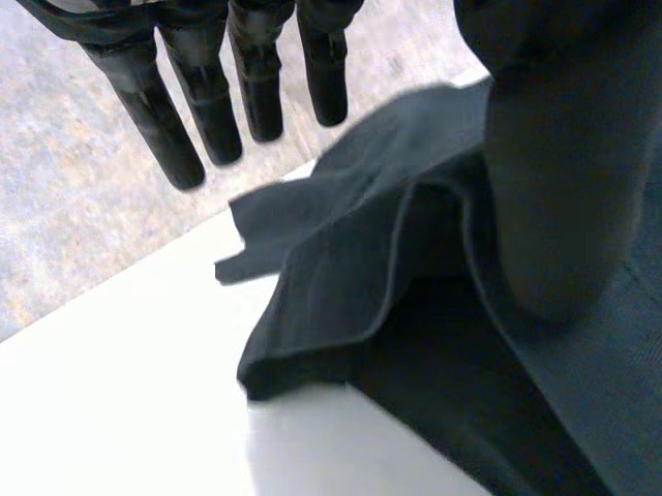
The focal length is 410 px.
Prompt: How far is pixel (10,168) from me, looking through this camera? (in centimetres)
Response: The camera is 51.8 cm from pixel (10,168).

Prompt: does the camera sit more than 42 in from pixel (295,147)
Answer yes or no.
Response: No

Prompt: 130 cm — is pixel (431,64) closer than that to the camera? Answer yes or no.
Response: Yes

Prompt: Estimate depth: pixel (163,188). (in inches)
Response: 23.6 in from the camera.

